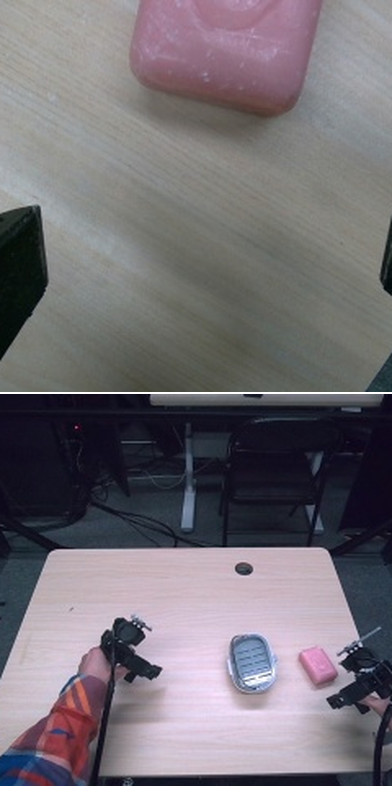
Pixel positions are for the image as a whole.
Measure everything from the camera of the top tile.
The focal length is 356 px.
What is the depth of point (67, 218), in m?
0.135
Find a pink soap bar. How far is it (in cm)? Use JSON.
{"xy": [227, 49], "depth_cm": 10.1}
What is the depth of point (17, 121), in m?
0.133
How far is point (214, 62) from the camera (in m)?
0.102
